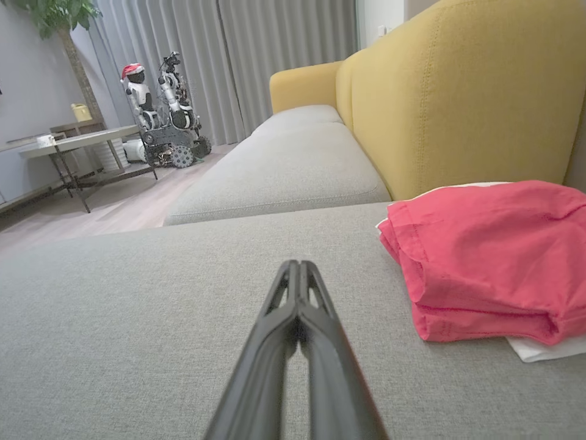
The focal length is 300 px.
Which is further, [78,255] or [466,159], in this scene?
[466,159]

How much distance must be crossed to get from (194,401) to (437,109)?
0.567 m

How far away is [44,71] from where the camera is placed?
2747 mm

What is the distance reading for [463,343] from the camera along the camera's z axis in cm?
21.4

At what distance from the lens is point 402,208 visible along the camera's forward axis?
29.6cm

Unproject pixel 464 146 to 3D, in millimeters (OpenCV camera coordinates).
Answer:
(311, -133, 551)

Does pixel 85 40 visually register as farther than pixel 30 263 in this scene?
Yes

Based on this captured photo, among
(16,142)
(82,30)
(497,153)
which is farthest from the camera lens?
(82,30)

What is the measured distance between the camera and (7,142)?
2.362 metres

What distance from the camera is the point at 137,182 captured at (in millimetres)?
2578

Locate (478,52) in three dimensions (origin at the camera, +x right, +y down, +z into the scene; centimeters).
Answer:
(29.9, -26.9, 49.7)

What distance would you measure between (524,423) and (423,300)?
0.092 meters

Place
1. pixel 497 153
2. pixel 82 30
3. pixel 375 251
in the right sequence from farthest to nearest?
pixel 82 30, pixel 497 153, pixel 375 251

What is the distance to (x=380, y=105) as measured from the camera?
810mm

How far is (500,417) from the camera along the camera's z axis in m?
0.169

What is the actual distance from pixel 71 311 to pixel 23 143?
8.492 ft

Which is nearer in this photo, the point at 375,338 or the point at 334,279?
the point at 375,338

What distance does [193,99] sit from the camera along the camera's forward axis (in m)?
3.635

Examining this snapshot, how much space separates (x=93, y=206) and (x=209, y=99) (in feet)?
6.698

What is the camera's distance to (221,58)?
3.450 meters

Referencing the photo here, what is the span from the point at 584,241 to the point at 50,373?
44.7cm

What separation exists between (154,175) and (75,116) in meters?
1.221

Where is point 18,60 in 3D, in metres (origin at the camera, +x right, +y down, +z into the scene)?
(-2.280, -1.326, 2.523)
